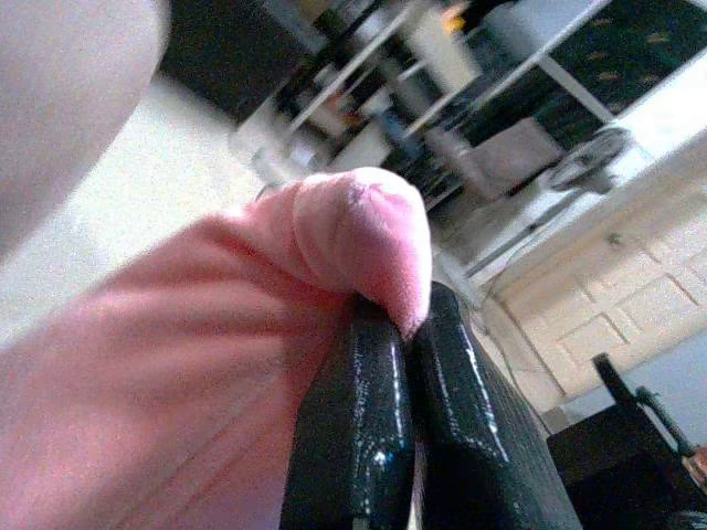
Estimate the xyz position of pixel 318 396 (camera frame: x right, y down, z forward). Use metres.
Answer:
(-0.006, 0.019, 0.065)

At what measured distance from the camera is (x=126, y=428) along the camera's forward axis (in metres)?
0.10

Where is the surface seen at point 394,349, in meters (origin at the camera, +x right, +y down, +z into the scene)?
(0.006, 0.013, 0.068)

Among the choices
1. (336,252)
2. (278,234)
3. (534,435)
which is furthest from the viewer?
(278,234)

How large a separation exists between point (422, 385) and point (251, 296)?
0.06 metres

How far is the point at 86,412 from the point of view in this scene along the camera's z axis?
11.1 cm

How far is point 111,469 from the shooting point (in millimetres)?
99

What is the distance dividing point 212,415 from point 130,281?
5.6 cm

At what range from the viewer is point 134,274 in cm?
13.0

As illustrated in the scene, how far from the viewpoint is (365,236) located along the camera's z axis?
0.251 ft

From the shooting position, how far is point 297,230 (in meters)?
0.09

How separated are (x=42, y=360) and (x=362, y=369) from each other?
4.53 inches

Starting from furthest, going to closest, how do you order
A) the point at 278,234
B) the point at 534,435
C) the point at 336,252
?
the point at 278,234, the point at 336,252, the point at 534,435

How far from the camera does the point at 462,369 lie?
64 millimetres

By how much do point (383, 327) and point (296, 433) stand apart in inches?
0.81

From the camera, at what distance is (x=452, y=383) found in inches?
2.47

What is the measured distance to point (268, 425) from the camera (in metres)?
0.09

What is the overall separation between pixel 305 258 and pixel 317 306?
0.01 metres

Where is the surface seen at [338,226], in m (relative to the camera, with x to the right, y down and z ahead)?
(-0.003, -0.007, 0.081)

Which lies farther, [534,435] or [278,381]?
[278,381]

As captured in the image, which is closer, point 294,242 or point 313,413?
point 313,413

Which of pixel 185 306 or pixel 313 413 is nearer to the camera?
pixel 313 413
